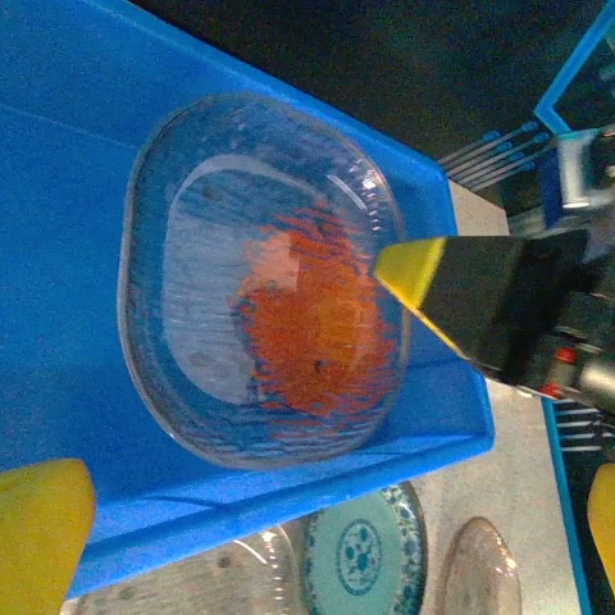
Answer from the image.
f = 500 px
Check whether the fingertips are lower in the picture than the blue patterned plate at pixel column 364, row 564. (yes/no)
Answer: No.
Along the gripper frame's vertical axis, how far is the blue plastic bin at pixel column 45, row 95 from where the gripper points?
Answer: 5.4 centimetres up.
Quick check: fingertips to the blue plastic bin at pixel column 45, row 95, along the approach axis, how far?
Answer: 21.0 centimetres.
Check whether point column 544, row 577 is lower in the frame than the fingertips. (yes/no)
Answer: Yes.
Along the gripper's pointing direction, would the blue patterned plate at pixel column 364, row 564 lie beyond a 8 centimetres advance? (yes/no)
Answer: Yes.
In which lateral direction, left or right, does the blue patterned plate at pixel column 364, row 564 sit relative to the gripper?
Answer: Right.
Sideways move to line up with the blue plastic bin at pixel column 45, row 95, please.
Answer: 15.5 centimetres to the left.
